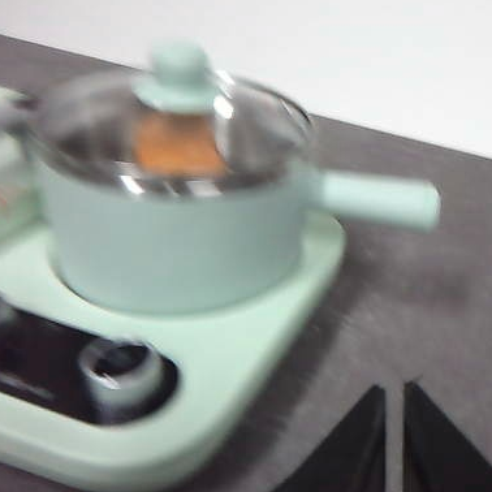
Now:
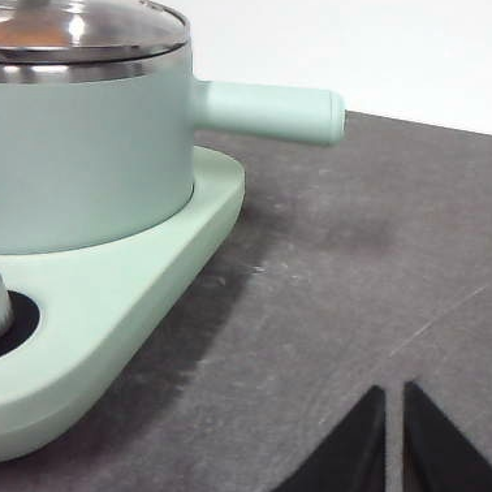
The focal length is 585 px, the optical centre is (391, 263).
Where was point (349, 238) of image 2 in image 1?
[428, 291]
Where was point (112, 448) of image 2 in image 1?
[225, 484]
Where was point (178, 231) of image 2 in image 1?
[286, 296]
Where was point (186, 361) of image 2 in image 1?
[284, 407]
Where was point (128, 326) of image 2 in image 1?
[246, 389]
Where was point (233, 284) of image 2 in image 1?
[326, 333]
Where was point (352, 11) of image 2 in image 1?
[450, 55]
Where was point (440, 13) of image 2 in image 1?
out of view
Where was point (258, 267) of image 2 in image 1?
[348, 317]
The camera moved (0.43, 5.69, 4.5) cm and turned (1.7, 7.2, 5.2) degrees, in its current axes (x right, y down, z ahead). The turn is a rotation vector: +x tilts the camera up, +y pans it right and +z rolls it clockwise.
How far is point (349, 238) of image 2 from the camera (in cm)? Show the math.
Match in image 1: (428, 291)
Lens distortion: small
With the camera's turn undone = (428, 291) rotated by (-1.7, -7.2, -5.2) degrees = (358, 308)
Disparity in y = 308 - 238 = 70 px
Pixels from centre = 308 - 263 = 45 px
Depth = (focal length × move down - pixels from centre × move ahead) / disparity = (585 × 5.69 - 45 × 4.5) / 70 = (3328.65 - 202.5) / 70 = 3126.15 / 70 = 44.7 cm
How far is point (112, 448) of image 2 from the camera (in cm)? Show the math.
Match in image 1: (225, 484)
Lens distortion: small
With the camera's turn undone = (225, 484) rotated by (-1.7, -7.2, -5.2) degrees = (163, 533)
Disparity in y = 533 - 448 = 85 px
Pixels from centre = 533 - 263 = 270 px
Depth = (focal length × move down - pixels from centre × move ahead) / disparity = (585 × 5.69 - 270 × 4.5) / 85 = (3328.65 - 1215) / 85 = 2113.65 / 85 = 24.9 cm
